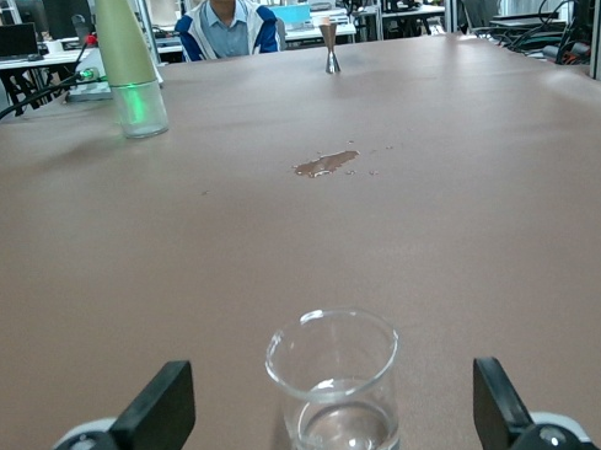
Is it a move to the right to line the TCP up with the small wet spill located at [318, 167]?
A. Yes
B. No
B
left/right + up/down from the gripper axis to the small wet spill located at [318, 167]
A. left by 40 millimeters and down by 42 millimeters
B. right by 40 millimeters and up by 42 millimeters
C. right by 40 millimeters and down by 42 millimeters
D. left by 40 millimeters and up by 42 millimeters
D
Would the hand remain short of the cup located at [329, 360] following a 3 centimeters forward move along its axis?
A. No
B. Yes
B
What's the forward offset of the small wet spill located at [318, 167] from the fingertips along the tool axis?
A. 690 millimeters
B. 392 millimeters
B
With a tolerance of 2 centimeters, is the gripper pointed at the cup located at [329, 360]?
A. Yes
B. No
B
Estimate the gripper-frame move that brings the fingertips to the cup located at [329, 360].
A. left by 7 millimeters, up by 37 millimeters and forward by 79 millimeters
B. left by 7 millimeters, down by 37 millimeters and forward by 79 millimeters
B
